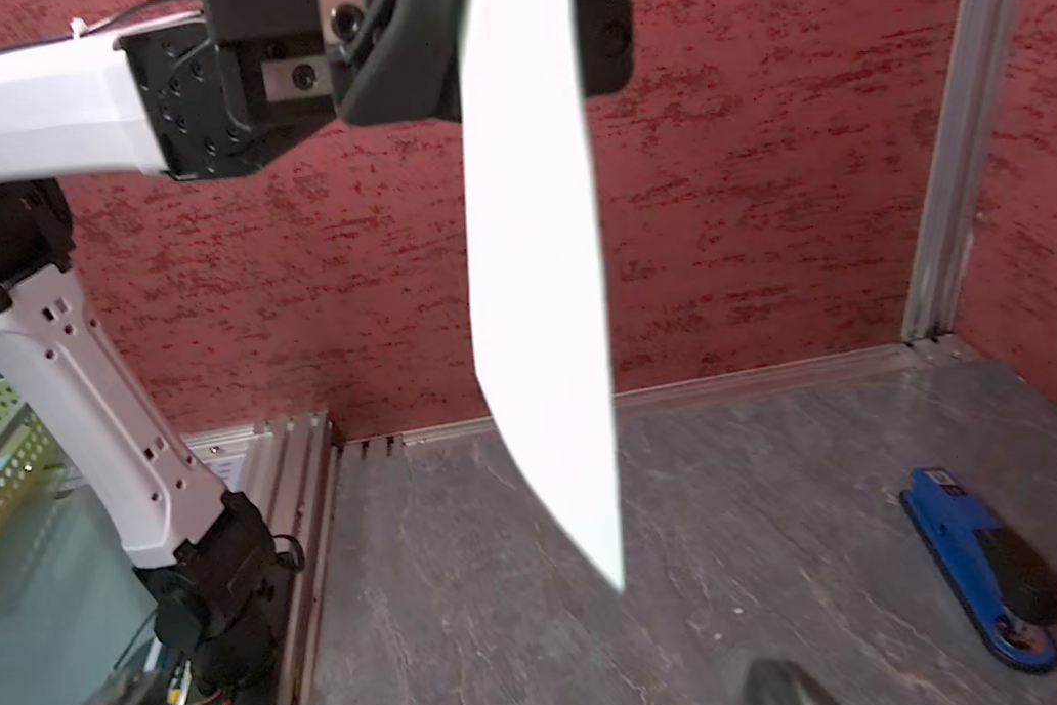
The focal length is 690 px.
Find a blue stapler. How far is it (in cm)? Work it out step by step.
Position in the image: (981, 565)
Edge pixels: (951, 589), (1026, 543)
Apparent size = sqrt((1026 - 951)^2 + (589 - 543)^2) = 88 px
Physical size: about 5.9 cm
Distance = focal length * physical size / apparent size = 690 * 5.9 / 88 = 46.3 cm
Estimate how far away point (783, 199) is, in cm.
75.0
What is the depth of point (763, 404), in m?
0.722
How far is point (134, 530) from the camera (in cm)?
46.1
